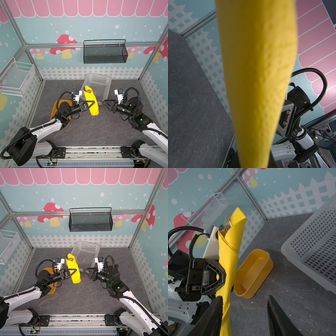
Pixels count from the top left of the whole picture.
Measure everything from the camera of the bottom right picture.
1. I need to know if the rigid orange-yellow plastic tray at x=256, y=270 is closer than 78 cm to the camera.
Yes.
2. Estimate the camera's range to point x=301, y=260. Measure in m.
It's about 0.411 m away.
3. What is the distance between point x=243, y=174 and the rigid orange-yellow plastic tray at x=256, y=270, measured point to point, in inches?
Roughly 25.8 in in a straight line.
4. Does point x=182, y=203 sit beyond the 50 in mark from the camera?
No.
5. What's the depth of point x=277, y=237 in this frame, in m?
It's 0.616 m away.
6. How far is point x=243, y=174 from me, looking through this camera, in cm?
Looks like 68.2 cm.
